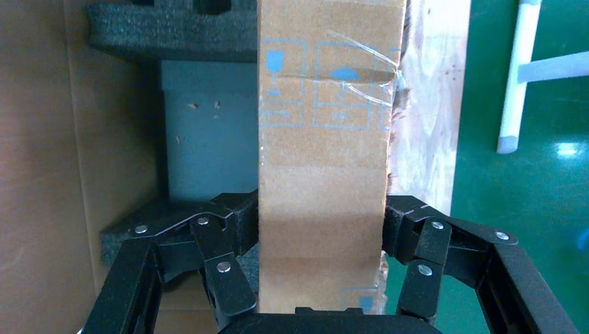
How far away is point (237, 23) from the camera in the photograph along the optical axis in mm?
313

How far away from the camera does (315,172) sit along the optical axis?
0.119 metres

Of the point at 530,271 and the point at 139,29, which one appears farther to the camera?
the point at 139,29

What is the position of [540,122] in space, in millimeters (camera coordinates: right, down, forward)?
(857, -167, 1052)

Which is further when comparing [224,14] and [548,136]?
[548,136]

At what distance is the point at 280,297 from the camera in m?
0.130

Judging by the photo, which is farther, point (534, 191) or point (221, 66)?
point (534, 191)

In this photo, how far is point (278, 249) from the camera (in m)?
0.126

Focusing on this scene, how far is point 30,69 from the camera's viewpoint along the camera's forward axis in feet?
0.863

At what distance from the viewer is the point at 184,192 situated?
45.1cm

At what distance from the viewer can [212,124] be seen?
436 mm

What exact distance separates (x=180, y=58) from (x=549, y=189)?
52.44 inches

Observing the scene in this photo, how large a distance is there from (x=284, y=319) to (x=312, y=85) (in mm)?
78

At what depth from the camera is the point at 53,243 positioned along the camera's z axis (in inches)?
11.51

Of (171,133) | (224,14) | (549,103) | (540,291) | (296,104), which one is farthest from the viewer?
(549,103)

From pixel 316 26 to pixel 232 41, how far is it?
0.795 feet

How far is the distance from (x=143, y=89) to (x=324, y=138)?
0.392 metres

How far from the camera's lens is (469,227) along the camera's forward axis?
0.355 ft

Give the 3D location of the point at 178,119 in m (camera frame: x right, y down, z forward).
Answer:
(-0.168, -0.073, 0.433)

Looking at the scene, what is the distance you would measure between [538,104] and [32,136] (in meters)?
1.337

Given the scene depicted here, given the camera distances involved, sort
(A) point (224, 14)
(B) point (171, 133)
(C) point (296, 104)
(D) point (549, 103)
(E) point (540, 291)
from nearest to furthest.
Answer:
1. (E) point (540, 291)
2. (C) point (296, 104)
3. (A) point (224, 14)
4. (B) point (171, 133)
5. (D) point (549, 103)

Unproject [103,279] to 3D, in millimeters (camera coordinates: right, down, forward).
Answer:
(-235, 133, 366)

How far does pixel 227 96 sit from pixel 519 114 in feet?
3.497
